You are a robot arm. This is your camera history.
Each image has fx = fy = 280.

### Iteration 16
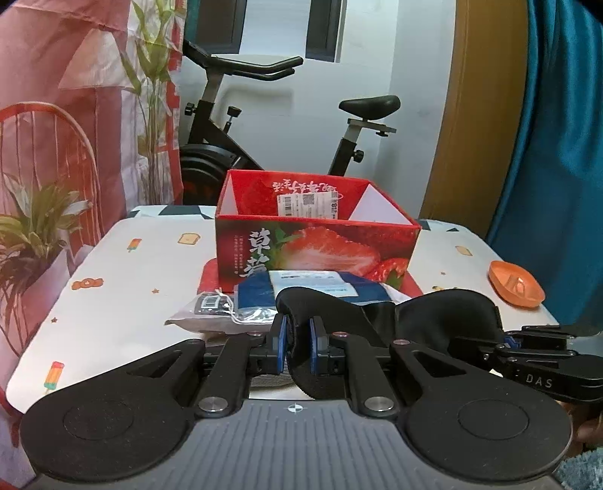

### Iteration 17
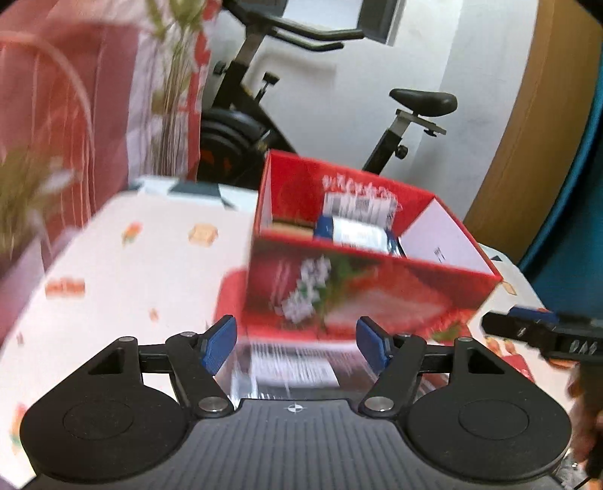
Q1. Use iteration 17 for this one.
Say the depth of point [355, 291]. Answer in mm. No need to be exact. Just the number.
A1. 280


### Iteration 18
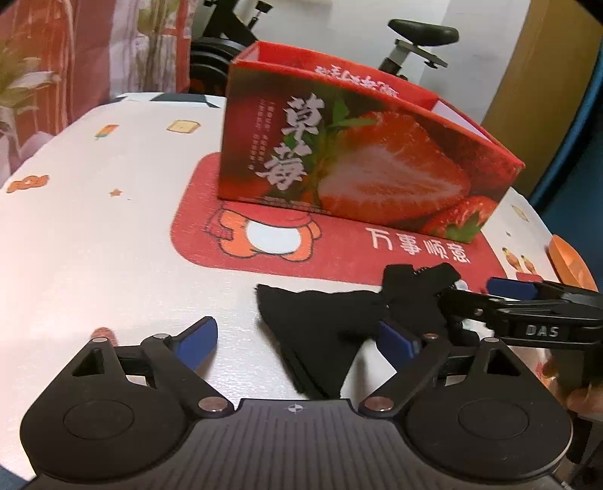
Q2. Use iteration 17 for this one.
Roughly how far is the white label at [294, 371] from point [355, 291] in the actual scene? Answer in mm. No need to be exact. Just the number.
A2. 104

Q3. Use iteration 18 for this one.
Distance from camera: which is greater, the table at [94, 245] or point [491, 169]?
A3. point [491, 169]

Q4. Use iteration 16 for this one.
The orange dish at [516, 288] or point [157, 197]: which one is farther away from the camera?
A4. point [157, 197]

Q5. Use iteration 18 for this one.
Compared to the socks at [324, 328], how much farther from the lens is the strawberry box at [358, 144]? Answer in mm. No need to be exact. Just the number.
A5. 36

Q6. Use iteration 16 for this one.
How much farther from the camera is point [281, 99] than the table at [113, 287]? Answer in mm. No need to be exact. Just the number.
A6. 798

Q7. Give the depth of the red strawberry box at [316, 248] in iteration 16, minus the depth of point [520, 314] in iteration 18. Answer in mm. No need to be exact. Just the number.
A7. 268

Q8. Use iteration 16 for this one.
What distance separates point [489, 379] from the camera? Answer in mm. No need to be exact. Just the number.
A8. 60

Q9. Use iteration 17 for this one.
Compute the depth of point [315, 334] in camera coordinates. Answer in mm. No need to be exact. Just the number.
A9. 324

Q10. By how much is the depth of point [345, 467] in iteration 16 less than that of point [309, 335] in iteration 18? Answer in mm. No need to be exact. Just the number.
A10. 132

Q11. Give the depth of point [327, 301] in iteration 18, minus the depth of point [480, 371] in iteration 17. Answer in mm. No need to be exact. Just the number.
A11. 122

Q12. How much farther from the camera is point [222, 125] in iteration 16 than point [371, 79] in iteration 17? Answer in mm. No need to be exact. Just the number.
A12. 212

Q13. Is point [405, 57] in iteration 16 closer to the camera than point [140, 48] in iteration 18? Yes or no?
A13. no

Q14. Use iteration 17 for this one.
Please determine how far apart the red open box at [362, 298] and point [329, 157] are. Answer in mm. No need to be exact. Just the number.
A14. 1052

